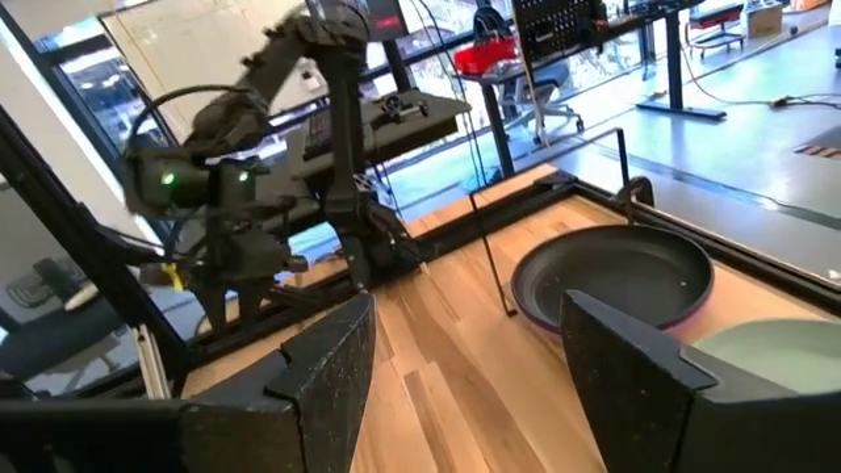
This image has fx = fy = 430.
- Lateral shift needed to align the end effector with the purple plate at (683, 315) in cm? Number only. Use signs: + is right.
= 20.9
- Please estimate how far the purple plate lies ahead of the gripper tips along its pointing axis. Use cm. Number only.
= 22.5
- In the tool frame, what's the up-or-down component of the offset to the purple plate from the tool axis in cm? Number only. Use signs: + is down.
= 13.7
